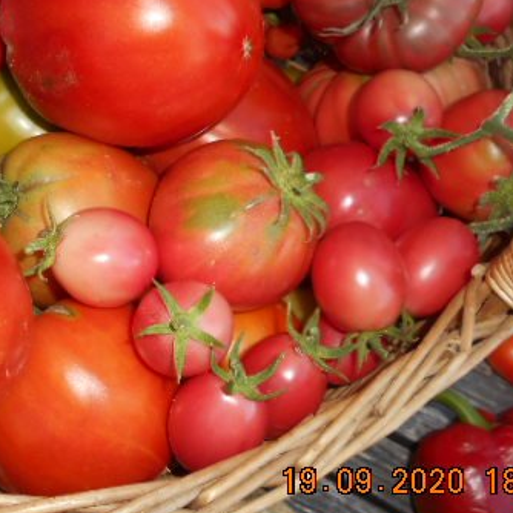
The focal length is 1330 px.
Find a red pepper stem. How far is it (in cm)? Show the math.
Position in the image: (463, 409)
Edges: (441, 393), (492, 429)
Apparent size = sqrt((492 - 441)**2 + (429 - 393)**2) = 62 px
True size ~ 2.6 cm
Depth = focal length * true size / apparent size = 1330 * 2.6 / 62 = 55.8 cm
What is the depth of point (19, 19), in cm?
47.4
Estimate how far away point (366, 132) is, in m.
0.521
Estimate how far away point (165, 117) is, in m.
0.473
